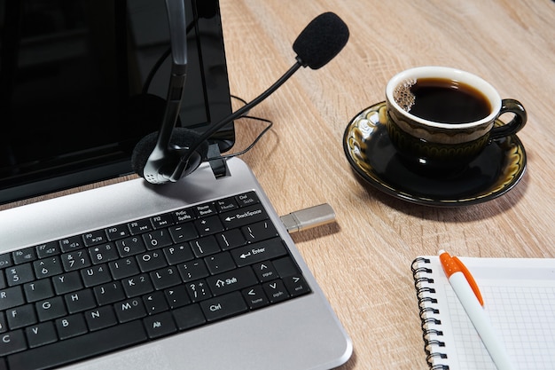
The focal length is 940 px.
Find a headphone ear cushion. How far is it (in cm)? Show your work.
Position in the image: (175, 140)
Edge pixels: (131, 154), (207, 142)
Size in the image = √((207 - 131)² + (154 - 142)²) = 77 px
True size ≈ 5.2 cm
Distance from the camera = focal length · true size / size in the image = 940 · 5.2 / 77 = 63.5 cm
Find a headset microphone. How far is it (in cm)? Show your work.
Position in the image: (195, 144)
Edge pixels: (136, 172), (344, 23)
Size in the image = √((344 - 136)² + (172 - 23)²) = 256 px
True size ≈ 17.0 cm
Distance from the camera = focal length · true size / size in the image = 940 · 17.0 / 256 = 62.4 cm
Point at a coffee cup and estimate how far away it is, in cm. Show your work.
Position in the image: (446, 116)
Edge pixels: (387, 116), (526, 118)
Size in the image = √((526 - 387)² + (118 - 116)²) = 139 px
True size ≈ 9.8 cm
Distance from the camera = focal length · true size / size in the image = 940 · 9.8 / 139 = 66.3 cm
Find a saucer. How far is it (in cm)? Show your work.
Position in the image: (423, 187)
Edge pixels: (343, 148), (517, 182)
Size in the image = √((517 - 343)² + (182 - 148)²) = 177 px
True size ≈ 12.7 cm
Distance from the camera = focal length · true size / size in the image = 940 · 12.7 / 177 = 67.4 cm
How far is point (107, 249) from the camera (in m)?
0.602
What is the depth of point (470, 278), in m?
0.595
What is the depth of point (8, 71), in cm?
60.2
